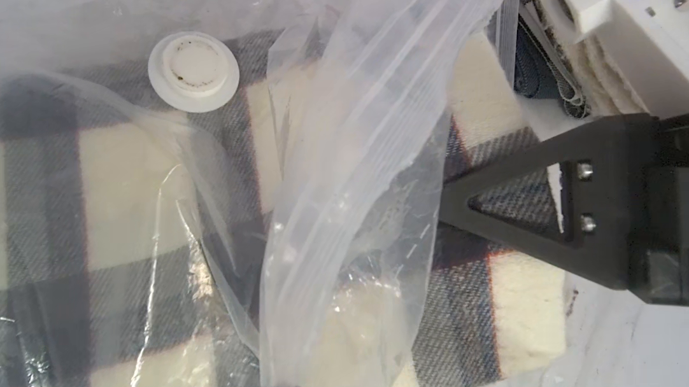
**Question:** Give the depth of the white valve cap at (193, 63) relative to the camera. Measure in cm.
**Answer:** 27.7 centimetres

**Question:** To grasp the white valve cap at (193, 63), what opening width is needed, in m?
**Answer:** 0.056 metres

